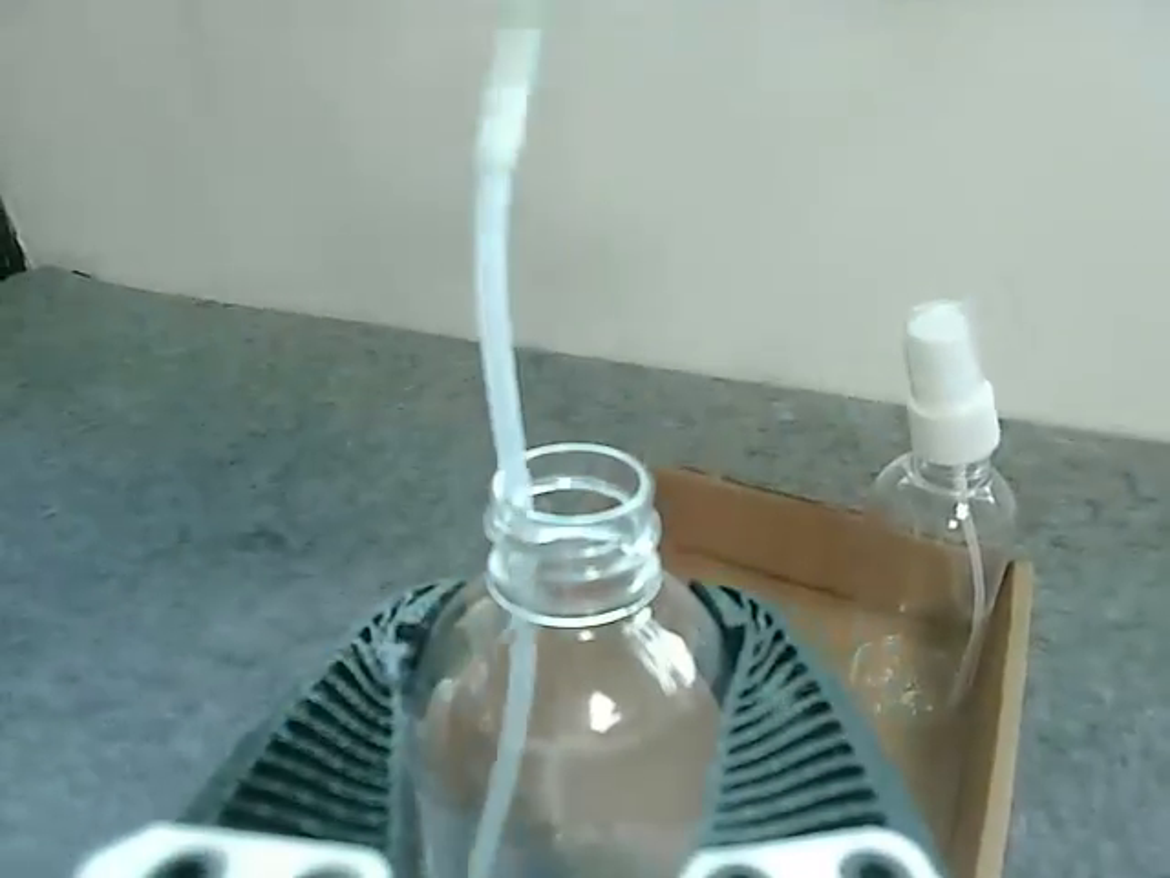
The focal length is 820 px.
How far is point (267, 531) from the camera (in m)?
0.377
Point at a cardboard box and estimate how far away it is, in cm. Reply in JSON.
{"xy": [838, 575], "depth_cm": 32.0}
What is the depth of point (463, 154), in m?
0.463
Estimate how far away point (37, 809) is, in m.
0.268
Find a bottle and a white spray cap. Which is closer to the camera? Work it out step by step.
Bottle: at (615, 745), depth ≈ 9.9 cm
White spray cap: at (953, 397), depth ≈ 21.4 cm
Depths: 9.9 < 21.4
Closer to the camera: bottle
